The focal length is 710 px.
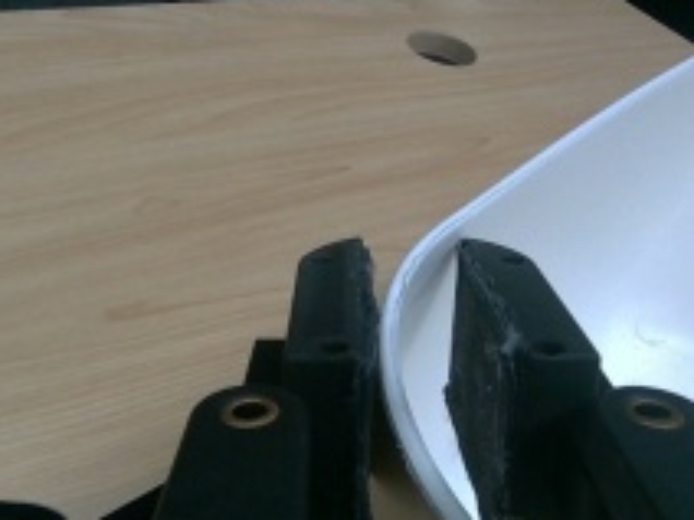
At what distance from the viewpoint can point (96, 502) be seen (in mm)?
214

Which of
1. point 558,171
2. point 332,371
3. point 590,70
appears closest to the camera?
point 332,371

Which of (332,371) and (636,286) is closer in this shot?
(332,371)

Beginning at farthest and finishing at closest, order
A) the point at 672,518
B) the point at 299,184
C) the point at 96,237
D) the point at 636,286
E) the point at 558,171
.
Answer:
the point at 299,184
the point at 96,237
the point at 636,286
the point at 558,171
the point at 672,518

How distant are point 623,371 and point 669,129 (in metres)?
0.096

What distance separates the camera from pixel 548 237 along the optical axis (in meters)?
0.187

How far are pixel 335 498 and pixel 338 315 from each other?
2.1cm

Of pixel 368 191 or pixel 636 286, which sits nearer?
pixel 636 286

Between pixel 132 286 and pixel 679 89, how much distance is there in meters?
0.204

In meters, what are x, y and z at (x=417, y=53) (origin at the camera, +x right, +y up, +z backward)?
(0.047, 0.139, -0.484)

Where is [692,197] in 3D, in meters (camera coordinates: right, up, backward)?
(0.121, 0.022, -0.249)

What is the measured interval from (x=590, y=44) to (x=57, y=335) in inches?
18.23

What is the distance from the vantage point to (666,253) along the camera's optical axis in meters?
0.257

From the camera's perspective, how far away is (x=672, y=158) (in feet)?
0.745

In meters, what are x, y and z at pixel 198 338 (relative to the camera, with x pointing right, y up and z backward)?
(-0.056, -0.030, -0.268)

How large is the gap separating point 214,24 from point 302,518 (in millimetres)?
445

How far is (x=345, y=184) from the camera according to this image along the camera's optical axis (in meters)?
0.357

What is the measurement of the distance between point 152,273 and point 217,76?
166 millimetres

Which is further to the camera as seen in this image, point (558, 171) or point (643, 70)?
point (643, 70)

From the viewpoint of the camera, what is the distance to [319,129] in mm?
392

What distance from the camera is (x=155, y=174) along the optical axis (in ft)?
1.096

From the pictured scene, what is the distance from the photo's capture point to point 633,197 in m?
0.220

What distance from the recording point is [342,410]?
76 millimetres
